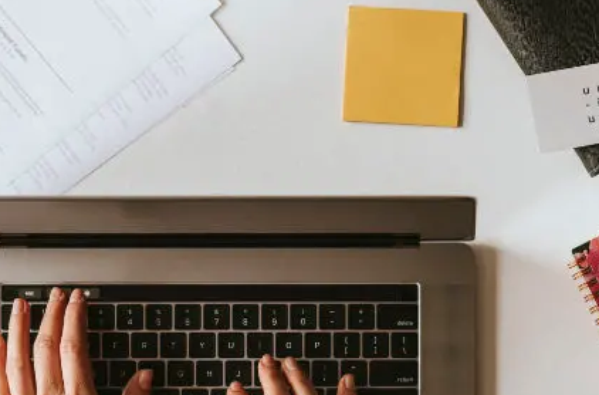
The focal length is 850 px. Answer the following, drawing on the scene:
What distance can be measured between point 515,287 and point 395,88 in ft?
0.68

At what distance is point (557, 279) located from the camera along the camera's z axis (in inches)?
29.0

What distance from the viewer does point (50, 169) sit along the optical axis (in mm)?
791

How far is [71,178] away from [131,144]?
2.4 inches

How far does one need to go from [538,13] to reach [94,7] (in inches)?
15.3

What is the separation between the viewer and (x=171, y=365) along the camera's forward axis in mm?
744

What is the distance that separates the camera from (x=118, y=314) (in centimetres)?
76

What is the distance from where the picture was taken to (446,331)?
0.72 m

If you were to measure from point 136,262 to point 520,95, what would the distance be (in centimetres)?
37

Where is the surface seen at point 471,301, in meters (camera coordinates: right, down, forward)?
(0.15, 0.09, 0.72)

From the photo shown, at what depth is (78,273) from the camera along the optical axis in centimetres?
76

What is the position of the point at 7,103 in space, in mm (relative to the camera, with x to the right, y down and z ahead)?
(-257, -82, 800)

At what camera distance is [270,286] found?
0.74 meters

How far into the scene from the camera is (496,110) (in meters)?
0.75

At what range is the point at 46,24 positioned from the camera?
0.80m

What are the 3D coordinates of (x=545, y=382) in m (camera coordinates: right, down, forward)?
(0.22, 0.16, 0.73)

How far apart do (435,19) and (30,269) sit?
42 cm

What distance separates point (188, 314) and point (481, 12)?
1.21 feet
